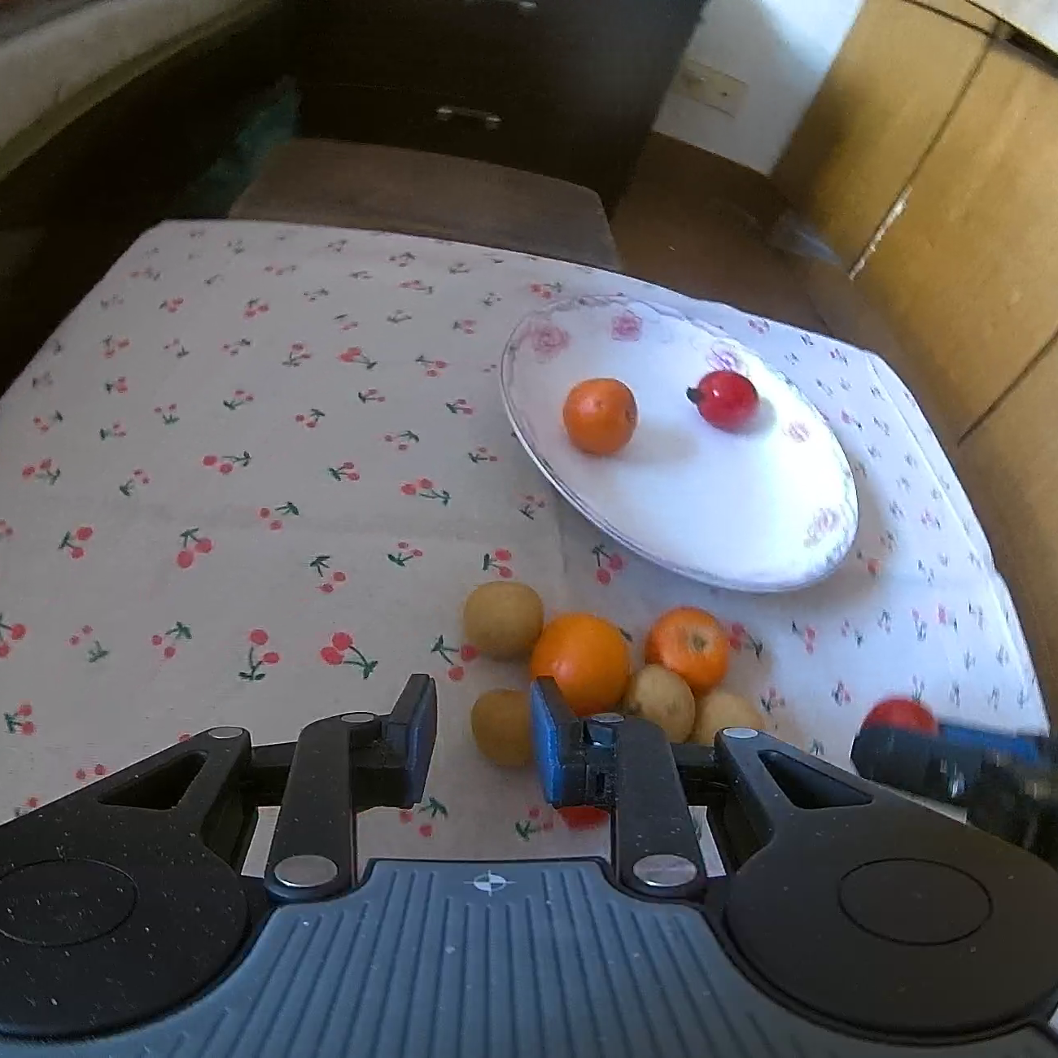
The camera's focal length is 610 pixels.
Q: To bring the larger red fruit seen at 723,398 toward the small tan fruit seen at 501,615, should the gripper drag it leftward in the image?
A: yes
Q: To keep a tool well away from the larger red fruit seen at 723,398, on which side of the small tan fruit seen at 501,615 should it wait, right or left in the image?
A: left
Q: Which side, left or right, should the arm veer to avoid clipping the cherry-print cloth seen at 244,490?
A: right
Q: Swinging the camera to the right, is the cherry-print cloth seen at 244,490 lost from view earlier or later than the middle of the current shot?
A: earlier
